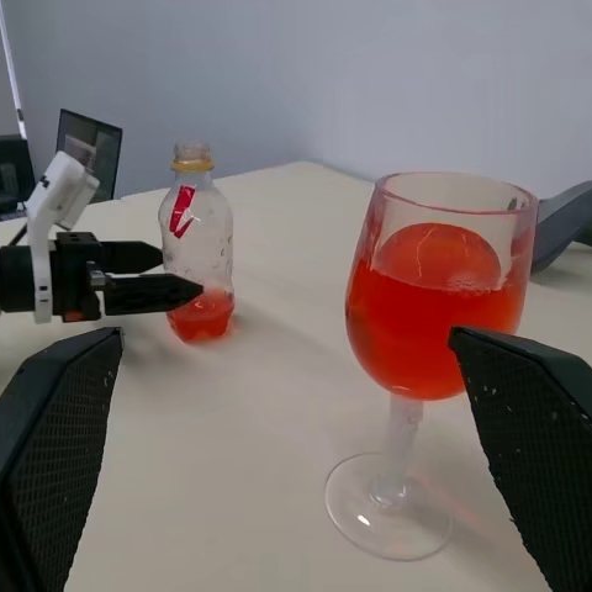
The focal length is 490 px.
### The bottle doesn't move. Which direction in the frame, up or down, does the red drink seen at (201, 320) have to travel to reach it?
up

### Which way does the red-orange drink seen at (432, 278) need to move, left or right, to be horizontally centred in the photo?
left

### The red-orange drink seen at (432, 278) is the target. Does the red drink seen at (201, 320) need to go farther from the camera or closer to it to reach it? Answer with one word.
closer

### Which way does the bottle need to move relative to the camera to reach the red-orange drink seen at (432, 278), farther or closer?
closer

### In this wrist photo, which way must the bottle be shifted sideways to sit at the horizontal centre?
right

### In comparison with the red-orange drink seen at (432, 278), is the red drink seen at (201, 320) positioned left or right in the photo?
left

### In the robot's view, is the red drink seen at (201, 320) wider than 0.11 m?
No

